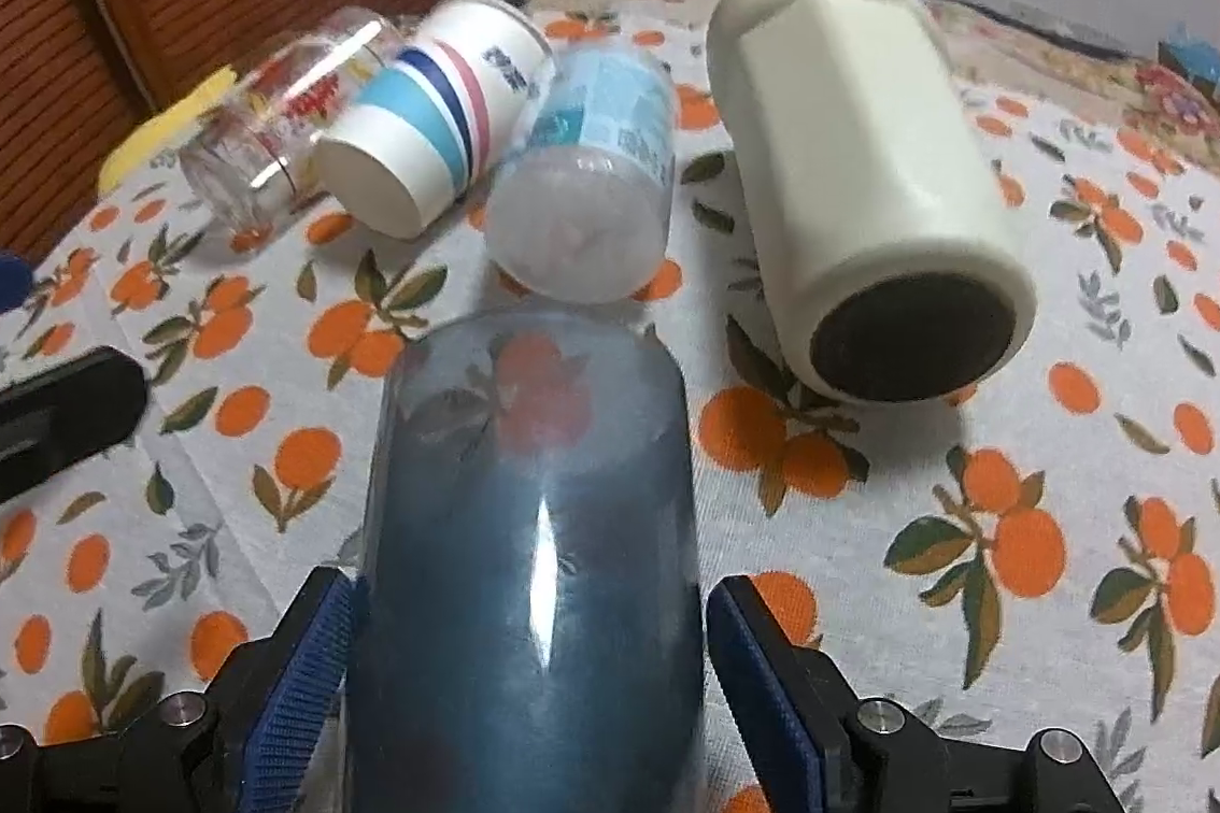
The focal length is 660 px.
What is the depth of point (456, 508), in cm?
10.2
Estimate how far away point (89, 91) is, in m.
0.627
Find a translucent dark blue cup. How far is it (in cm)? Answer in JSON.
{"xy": [526, 654], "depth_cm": 8.8}
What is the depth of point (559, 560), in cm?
9.7
